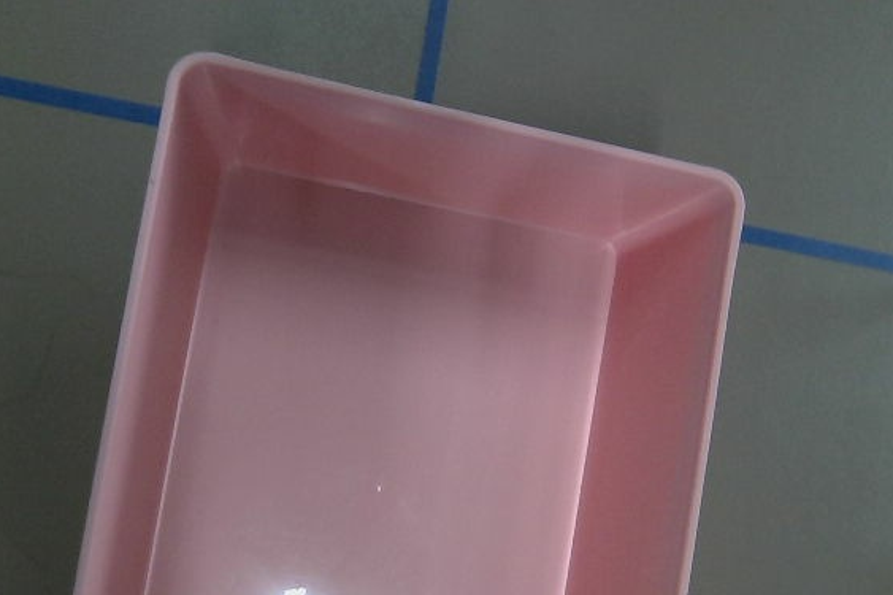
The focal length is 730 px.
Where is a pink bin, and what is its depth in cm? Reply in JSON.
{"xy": [390, 529], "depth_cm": 39.4}
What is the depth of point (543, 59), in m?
0.413
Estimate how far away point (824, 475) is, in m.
0.433
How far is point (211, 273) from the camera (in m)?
0.384
